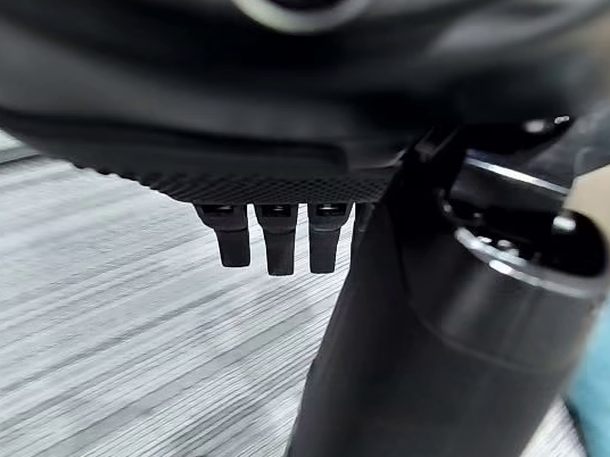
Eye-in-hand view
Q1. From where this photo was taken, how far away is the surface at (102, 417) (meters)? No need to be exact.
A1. Somewhere near 0.51 meters.

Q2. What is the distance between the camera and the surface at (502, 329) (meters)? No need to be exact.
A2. It's roughly 0.05 meters from the lens.

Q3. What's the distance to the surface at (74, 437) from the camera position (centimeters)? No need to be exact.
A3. It's roughly 50 centimeters from the lens.

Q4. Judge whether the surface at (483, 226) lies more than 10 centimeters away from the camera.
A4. No

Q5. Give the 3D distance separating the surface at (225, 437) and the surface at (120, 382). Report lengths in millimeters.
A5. 184 millimeters or so.

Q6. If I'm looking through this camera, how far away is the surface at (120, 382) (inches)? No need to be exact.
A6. Roughly 21 inches.

